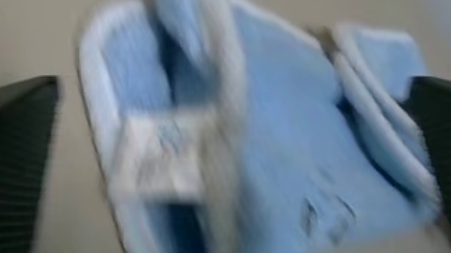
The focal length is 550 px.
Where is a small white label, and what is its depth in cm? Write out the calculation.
Pixel: (159, 145)
Endpoints: (156, 199), (164, 114)
Size in pixels = √((164 − 156)² + (199 − 114)²) = 85 px
Physical size ≈ 2.5 cm
Distance from the camera = focal length × physical size / size in pixels = 550 × 2.5 / 85 = 16.2 cm
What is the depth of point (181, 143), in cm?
15.3
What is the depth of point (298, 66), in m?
0.253
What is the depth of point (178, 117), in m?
0.159
